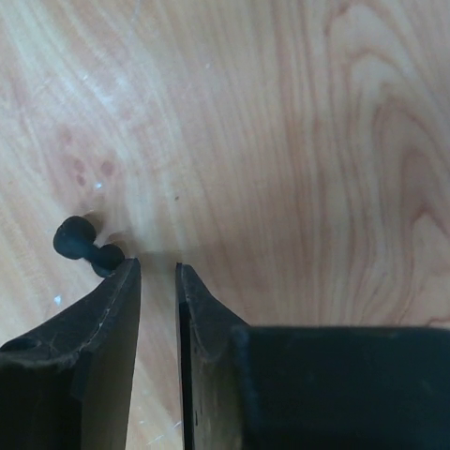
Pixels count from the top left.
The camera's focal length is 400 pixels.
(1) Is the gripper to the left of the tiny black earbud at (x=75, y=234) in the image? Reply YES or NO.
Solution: NO.
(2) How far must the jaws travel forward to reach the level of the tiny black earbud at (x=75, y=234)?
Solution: That'd be 1.1 cm.
